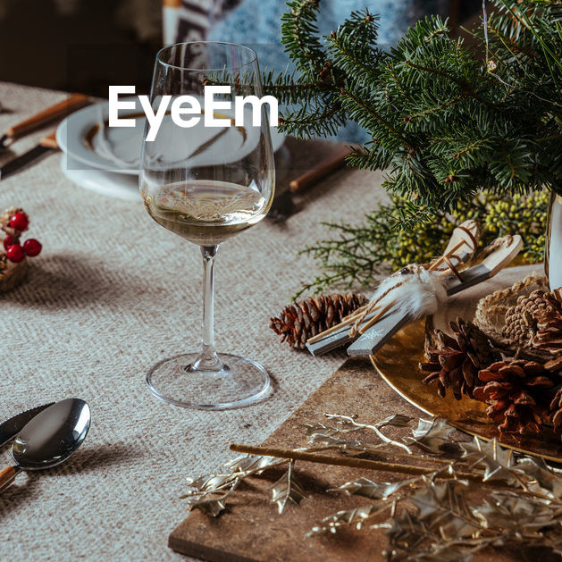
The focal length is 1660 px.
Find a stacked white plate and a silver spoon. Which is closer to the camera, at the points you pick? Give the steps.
Stacked white plate: at (106, 151), depth ~ 144.2 cm
Silver spoon: at (25, 454), depth ~ 100.6 cm
Depths: 100.6 < 144.2
Closer: silver spoon
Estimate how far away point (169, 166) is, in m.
1.049
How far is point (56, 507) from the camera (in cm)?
96.9
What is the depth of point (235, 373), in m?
1.107
